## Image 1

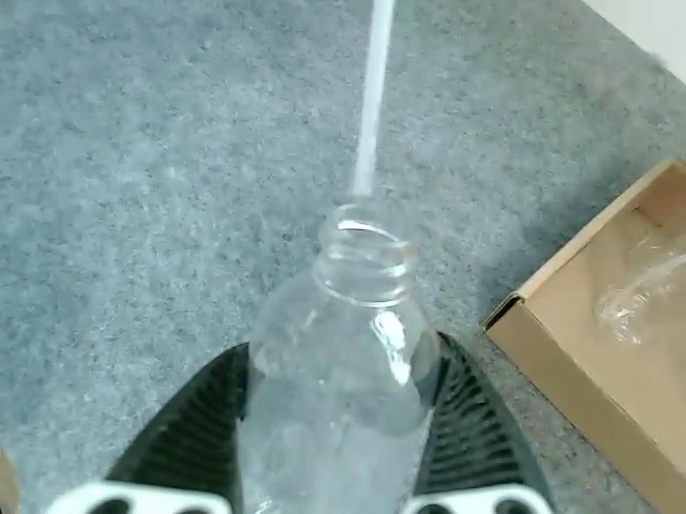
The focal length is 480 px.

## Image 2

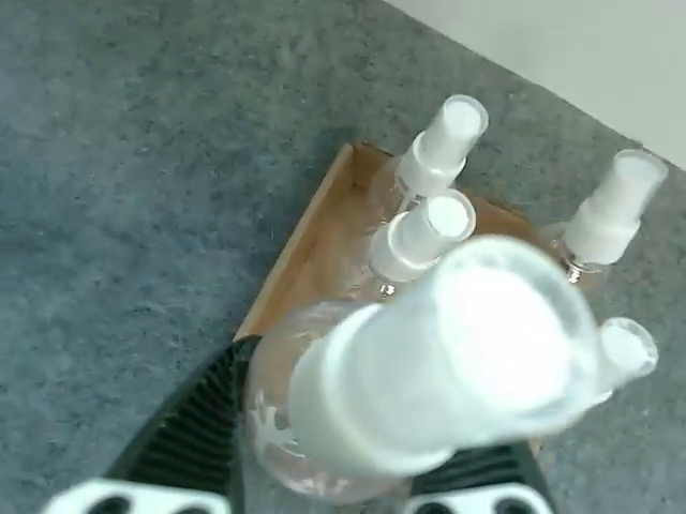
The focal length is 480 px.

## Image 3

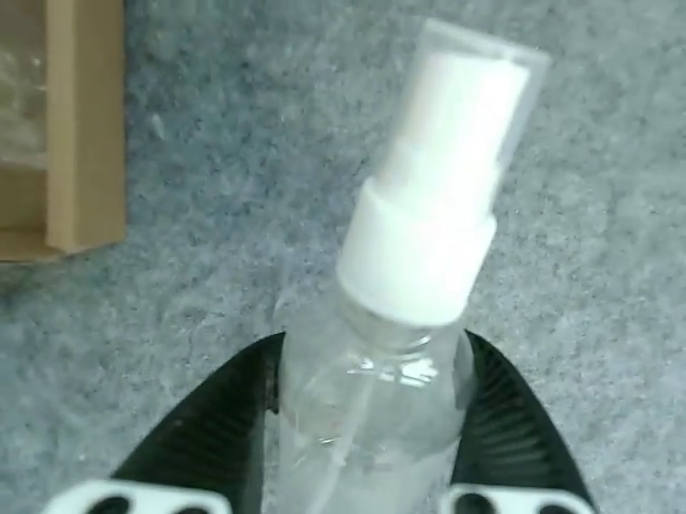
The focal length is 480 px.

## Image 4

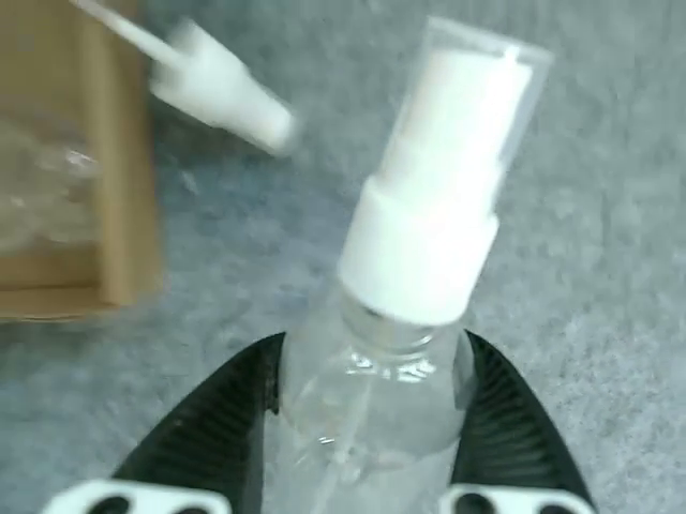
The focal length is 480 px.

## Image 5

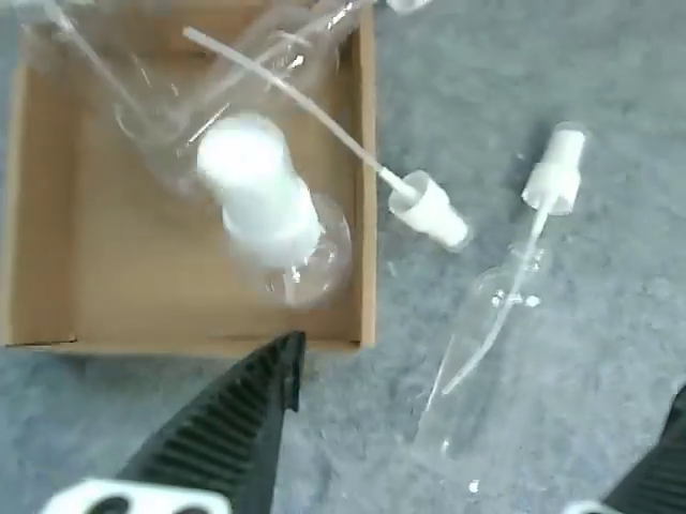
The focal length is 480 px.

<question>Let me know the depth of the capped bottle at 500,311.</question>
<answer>9.4 inches</answer>
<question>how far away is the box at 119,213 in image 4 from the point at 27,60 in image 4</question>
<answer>3.0 inches</answer>
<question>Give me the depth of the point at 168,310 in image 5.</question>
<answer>9.2 inches</answer>
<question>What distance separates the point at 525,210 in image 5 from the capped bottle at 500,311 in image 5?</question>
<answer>2.1 inches</answer>
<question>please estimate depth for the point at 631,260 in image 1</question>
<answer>11.0 inches</answer>
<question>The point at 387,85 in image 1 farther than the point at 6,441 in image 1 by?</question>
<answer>5.5 inches</answer>
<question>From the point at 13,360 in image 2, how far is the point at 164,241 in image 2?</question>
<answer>3.8 inches</answer>
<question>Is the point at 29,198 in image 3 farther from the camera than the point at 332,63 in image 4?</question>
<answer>no</answer>
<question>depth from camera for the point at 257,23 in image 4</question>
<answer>6.5 inches</answer>
